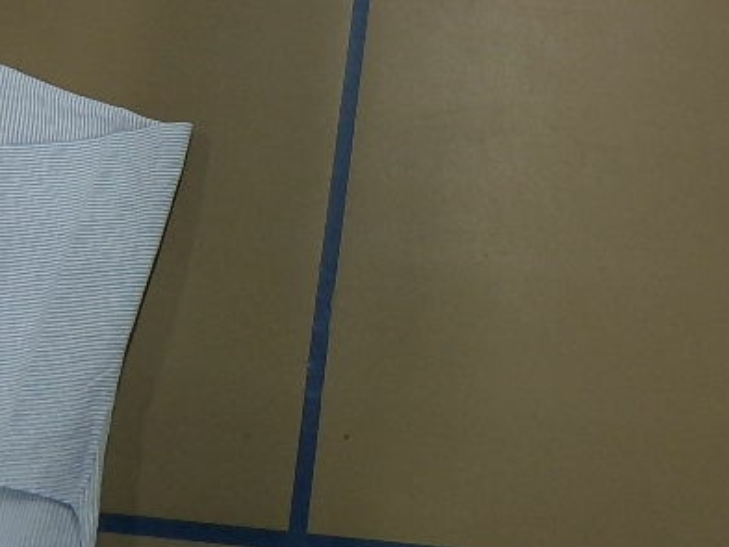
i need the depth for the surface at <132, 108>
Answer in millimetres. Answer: approx. 518 mm
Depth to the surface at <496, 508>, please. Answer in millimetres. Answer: approx. 459 mm
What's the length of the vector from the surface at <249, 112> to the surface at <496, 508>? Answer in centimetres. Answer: approx. 27.0 cm
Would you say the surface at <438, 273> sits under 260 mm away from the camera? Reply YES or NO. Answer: NO
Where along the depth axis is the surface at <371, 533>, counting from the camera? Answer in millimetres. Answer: approx. 455 mm
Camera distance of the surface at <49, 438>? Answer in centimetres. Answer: approx. 45.8 cm
